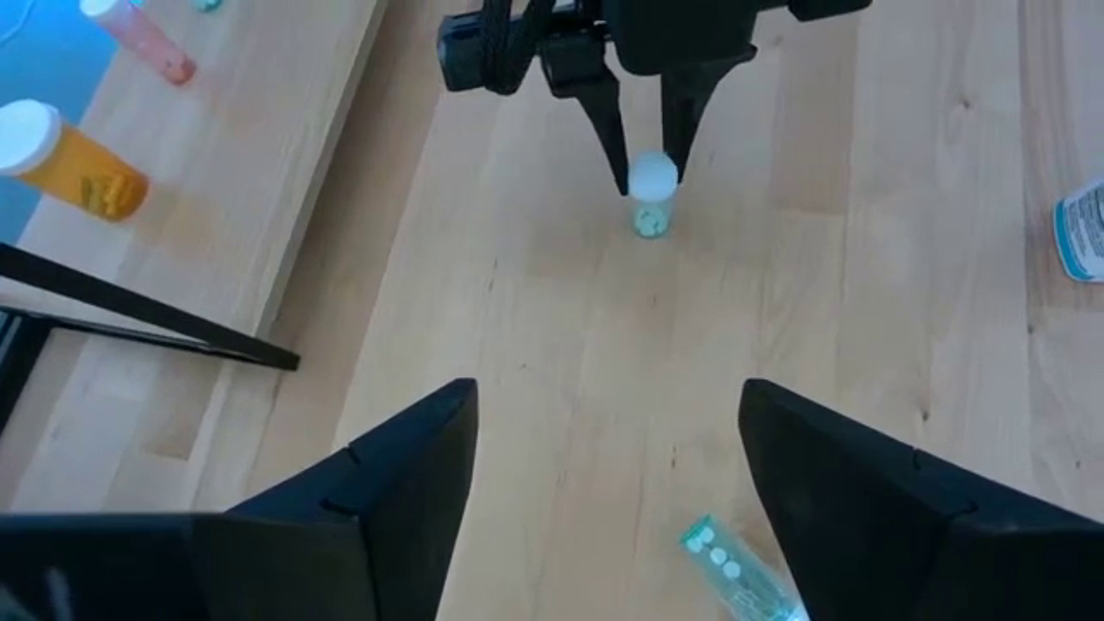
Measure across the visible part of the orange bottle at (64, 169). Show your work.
True size ≈ 3.9 cm
Opposite edges: (54, 195), (80, 133)
Size in the image = √((80 - 54)² + (195 - 133)²) = 67 px
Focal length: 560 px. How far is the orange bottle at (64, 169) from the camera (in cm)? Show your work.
Depth = focal length · true size / size in the image = 560 · 3.9 / 67 = 32.6 cm
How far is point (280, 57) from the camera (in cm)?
38.3
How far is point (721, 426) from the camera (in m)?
0.307
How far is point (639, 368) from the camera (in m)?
0.325
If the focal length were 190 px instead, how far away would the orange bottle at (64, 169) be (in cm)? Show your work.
Depth = focal length · true size / size in the image = 190 · 3.9 / 67 = 11.1 cm
